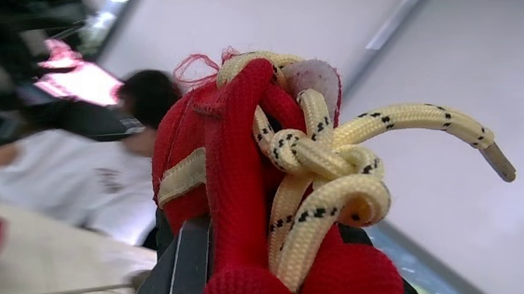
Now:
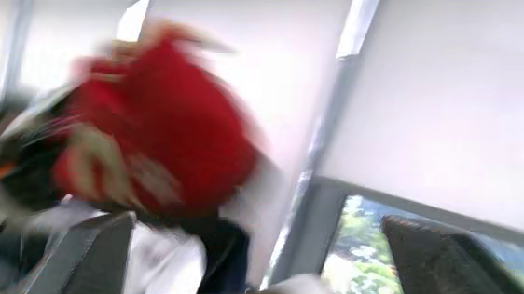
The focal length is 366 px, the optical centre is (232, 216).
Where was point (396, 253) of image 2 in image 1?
on the gripper
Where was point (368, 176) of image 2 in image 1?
hidden
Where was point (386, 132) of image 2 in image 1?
[405, 144]
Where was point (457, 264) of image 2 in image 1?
on the gripper
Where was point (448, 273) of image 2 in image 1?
on the gripper
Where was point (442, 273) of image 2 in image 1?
on the gripper
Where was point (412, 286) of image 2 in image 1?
on the gripper
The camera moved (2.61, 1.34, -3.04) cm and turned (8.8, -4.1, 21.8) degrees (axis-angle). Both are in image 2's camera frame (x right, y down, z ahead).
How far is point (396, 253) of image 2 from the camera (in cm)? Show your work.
Same point in image 1: it moves with the camera, so can't triangulate
Estimated depth ≈ 9.6 cm
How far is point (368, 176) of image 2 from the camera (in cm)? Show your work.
Same point in image 1: hidden, so can't triangulate
Estimated depth ≈ 97.0 cm
